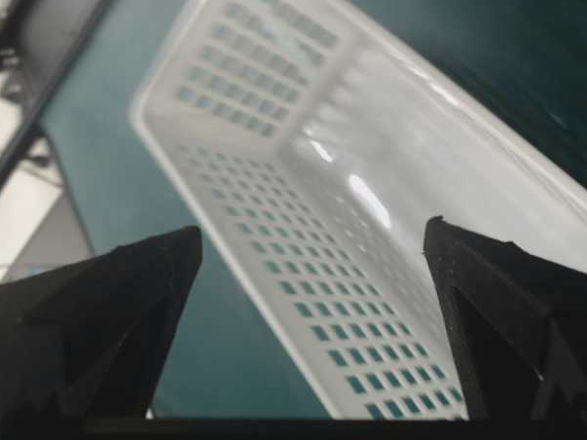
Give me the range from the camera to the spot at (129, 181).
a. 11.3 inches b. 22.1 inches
b.
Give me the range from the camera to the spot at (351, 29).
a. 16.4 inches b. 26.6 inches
a.
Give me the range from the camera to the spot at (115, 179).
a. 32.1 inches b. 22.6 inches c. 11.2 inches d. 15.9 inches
b.
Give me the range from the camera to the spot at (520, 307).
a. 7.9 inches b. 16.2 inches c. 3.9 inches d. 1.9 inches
c.
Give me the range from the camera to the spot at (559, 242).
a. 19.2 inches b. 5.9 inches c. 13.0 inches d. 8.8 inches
c.
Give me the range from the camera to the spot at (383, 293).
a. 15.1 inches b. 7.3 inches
a.
